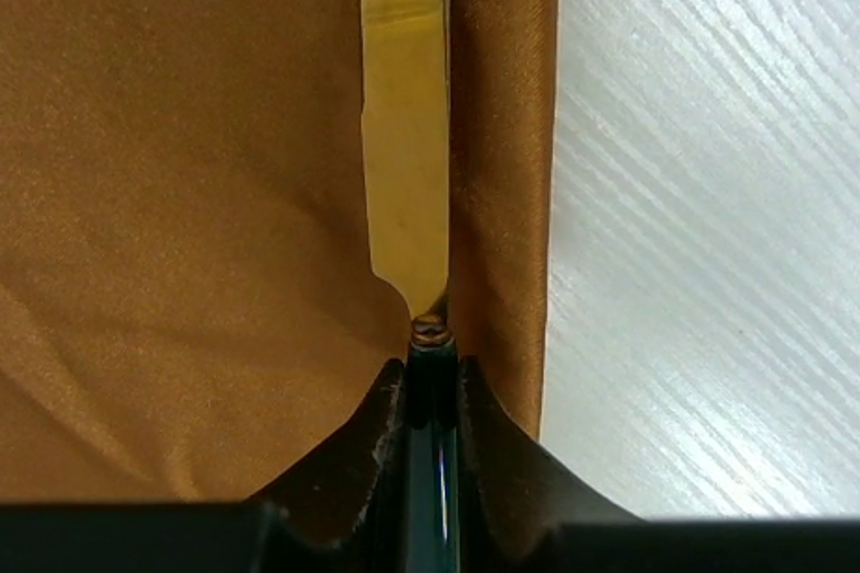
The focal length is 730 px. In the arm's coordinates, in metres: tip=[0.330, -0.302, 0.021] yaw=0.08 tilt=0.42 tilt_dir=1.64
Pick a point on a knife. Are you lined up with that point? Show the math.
Knife: at (404, 92)
Where the gripper would land: (428, 353)
Offset right in the picture ≈ -0.004 m
Offset up in the picture ≈ 0.054 m
Picture right, in the arm's axes = (cos(yaw), sin(yaw)) = (cos(0.08), sin(0.08)) = (0.997, 0.080)
Picture up, in the arm's axes = (-sin(yaw), cos(yaw)) = (-0.080, 0.997)
Move = offset right * picture right + offset up * picture up = -0.004 * (0.997, 0.080) + 0.054 * (-0.080, 0.997) = (-0.008, 0.054) m
Goal = tip + move = (0.330, -0.302) + (-0.008, 0.054) = (0.322, -0.248) m
Length of the move = sqrt((-0.008)^2 + 0.054^2) = 0.055 m
Lined up (within 0.02 m)? 0.055 >= 0.02, so no
